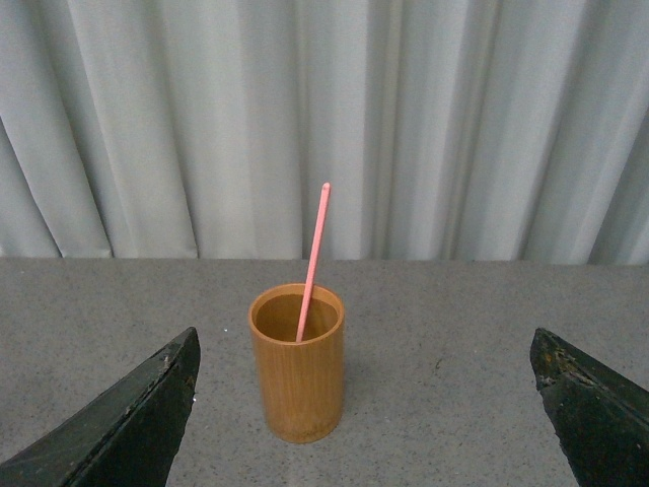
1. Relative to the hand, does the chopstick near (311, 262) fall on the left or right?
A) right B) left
B) left
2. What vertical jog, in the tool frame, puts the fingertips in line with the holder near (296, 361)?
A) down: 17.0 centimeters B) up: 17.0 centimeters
A) down: 17.0 centimeters
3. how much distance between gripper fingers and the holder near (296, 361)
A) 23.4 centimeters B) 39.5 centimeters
A) 23.4 centimeters
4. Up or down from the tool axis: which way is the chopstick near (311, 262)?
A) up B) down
B) down
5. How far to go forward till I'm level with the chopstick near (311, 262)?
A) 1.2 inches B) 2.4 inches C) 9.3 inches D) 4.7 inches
C) 9.3 inches
